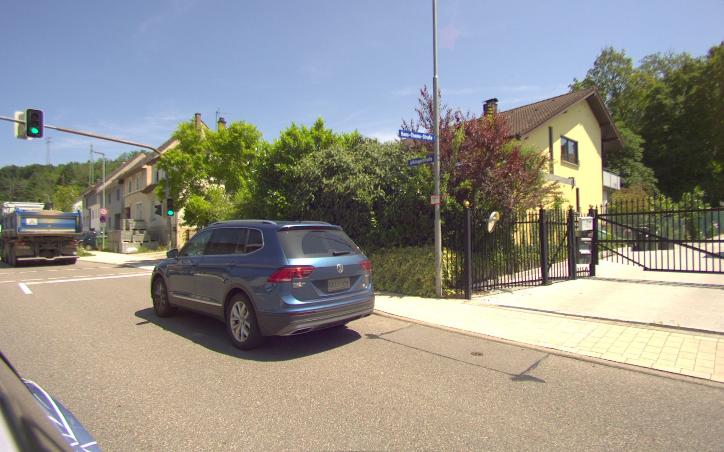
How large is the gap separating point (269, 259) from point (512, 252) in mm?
7455

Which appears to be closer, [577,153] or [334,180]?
[334,180]

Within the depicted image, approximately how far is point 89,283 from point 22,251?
29.8 ft

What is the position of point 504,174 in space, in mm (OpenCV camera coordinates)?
(3699, -1227, 9395)

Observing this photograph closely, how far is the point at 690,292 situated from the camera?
23.2ft

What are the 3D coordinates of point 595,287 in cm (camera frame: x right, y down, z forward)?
(506, 130, 797)

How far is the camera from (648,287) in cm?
775

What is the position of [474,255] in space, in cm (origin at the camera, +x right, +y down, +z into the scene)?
(239, 61, 765)

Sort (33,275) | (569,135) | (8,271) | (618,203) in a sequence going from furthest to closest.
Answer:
(618,203), (569,135), (8,271), (33,275)

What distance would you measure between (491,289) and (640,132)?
150 feet

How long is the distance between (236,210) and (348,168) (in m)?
5.13

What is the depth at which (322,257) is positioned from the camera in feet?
13.1

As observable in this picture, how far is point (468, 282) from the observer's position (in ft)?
24.7

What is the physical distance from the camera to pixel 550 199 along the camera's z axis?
9216 mm

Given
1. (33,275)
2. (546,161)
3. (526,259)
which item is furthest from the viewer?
(33,275)

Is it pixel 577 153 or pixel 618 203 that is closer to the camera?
pixel 577 153

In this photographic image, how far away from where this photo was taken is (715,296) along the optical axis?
263 inches

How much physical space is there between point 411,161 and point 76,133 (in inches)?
572

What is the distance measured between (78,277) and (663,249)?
21969mm

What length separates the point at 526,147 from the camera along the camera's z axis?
29.0 feet

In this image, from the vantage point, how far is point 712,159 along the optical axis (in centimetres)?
3812

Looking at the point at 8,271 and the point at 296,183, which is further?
the point at 8,271

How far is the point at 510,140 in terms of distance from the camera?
9.50m
